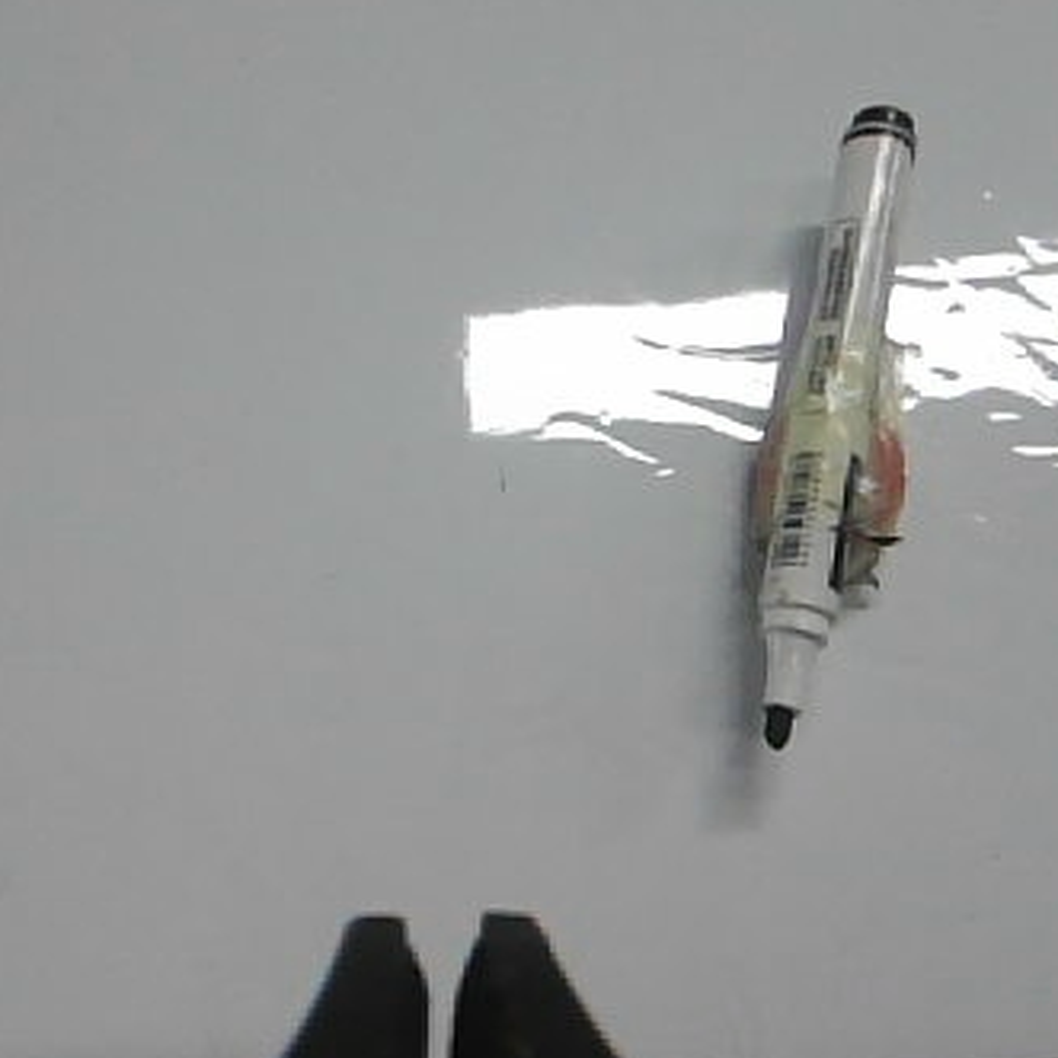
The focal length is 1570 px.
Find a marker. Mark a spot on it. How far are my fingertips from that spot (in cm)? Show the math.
Where the fingertips would meet: pixel (434, 1029), depth ~ 11.6 cm
Marker: pixel (832, 477), depth ~ 29.8 cm
Ahead = object depth - fingertip depth = 29.8 - 11.6 = 18.2 cm
Right of the fingertips ~ 7.5 cm
Down from the fingertips ~ -5.3 cm
Distance = sqrt(ahead**2 + right**2 + down**2) = sqrt(18.2**2 + 7.5**2 + (-5.3)**2) = 20.4 cm
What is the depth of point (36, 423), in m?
0.330
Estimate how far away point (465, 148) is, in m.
0.354
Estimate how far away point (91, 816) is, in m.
0.300
